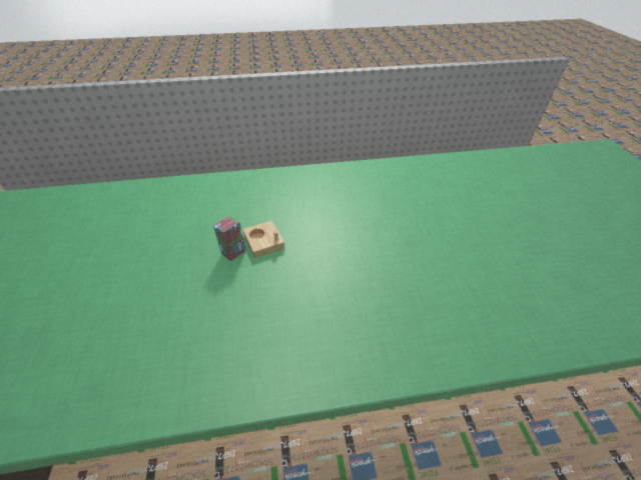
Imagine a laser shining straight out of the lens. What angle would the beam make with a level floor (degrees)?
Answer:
45
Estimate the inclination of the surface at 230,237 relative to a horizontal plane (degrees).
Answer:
89
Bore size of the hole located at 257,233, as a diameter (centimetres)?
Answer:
3
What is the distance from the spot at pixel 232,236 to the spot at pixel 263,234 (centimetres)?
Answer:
8
